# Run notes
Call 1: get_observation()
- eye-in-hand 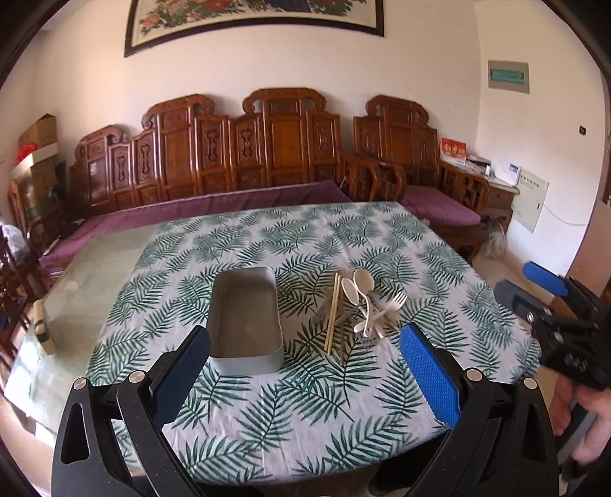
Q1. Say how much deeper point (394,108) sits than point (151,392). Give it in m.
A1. ~1.240 m

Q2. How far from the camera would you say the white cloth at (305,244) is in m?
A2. ~0.640 m

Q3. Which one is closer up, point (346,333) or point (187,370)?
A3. point (187,370)

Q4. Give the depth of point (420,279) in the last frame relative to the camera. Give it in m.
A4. ~0.521 m

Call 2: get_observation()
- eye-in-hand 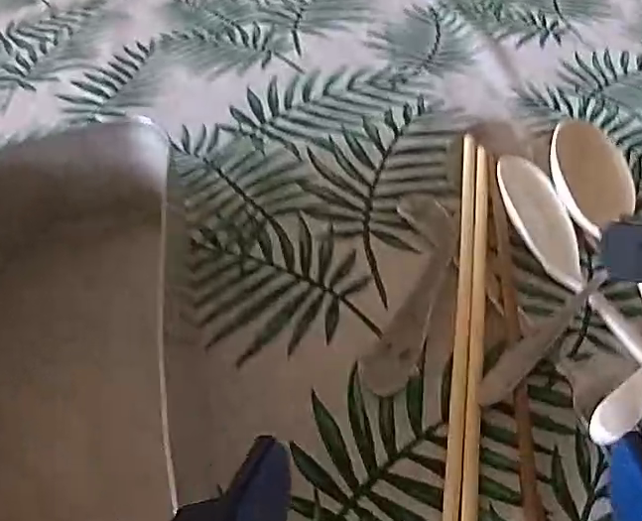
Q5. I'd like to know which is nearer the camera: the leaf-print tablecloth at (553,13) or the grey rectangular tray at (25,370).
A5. the grey rectangular tray

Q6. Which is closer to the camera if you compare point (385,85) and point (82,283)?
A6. point (82,283)

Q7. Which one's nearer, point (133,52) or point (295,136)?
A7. point (295,136)

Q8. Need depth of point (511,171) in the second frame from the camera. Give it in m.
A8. ~0.260 m

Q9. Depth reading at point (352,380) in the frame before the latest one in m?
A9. ~0.324 m

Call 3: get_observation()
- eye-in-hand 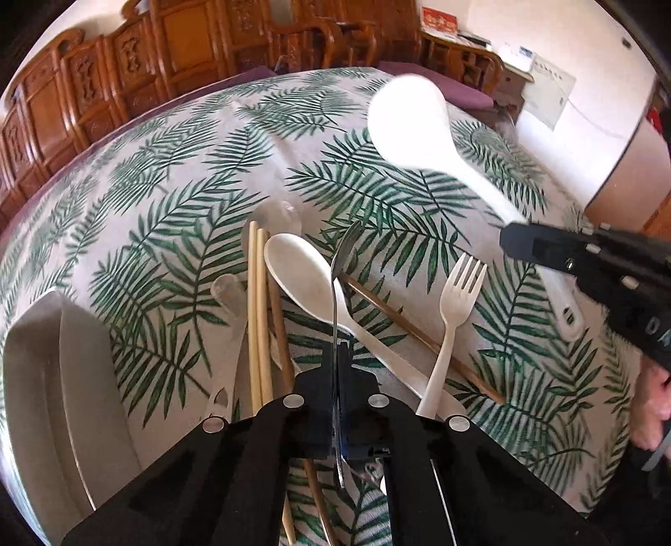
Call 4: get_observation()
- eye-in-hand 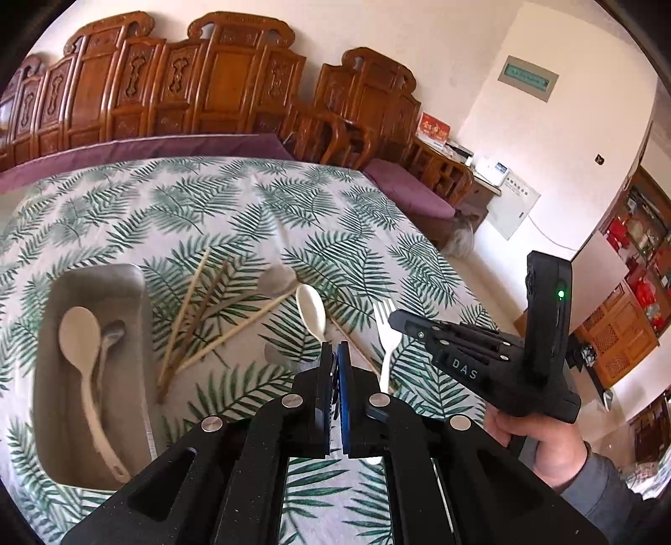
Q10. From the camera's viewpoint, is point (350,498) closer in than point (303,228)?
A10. yep

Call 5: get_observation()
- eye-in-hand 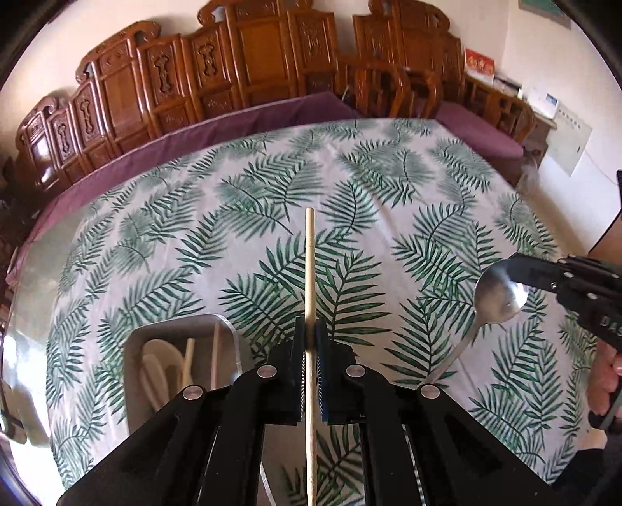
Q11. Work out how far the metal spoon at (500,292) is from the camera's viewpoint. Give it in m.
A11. ~0.129 m

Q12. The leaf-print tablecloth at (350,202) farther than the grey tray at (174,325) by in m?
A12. ~0.142 m

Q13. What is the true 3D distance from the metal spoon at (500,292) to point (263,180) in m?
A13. ~0.351 m

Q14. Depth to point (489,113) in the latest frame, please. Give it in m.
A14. ~0.815 m

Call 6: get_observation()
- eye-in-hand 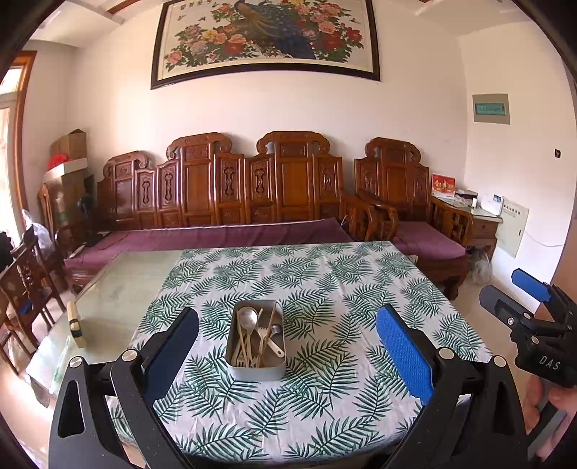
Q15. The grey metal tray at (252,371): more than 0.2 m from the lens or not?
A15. yep

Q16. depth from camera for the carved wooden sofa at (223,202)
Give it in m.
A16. ~1.512 m

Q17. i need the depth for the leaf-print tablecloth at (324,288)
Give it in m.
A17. ~0.683 m

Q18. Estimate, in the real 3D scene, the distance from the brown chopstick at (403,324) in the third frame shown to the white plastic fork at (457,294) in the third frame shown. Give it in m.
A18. ~0.047 m

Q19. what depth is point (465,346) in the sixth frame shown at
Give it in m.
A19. ~0.403 m

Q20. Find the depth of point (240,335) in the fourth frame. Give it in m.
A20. ~0.256 m

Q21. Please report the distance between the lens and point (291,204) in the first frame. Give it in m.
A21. ~1.148 m

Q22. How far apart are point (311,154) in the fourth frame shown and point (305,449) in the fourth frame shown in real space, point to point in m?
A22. ~0.955 m

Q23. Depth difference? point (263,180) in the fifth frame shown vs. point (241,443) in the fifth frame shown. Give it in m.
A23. ~0.316 m

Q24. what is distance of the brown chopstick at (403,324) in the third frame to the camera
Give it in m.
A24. ~0.149 m

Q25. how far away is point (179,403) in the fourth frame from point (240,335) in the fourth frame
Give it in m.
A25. ~0.099 m

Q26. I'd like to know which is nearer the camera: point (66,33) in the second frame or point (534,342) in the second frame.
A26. point (534,342) in the second frame

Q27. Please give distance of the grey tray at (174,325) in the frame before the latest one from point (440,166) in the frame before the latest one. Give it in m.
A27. ~0.485 m

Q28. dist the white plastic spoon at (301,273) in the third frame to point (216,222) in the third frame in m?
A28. ~0.092 m

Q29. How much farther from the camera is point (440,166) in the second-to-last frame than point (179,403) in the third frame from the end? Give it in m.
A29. 0.198 m

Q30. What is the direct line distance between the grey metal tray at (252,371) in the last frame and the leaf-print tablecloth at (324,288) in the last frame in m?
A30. ~0.376 m

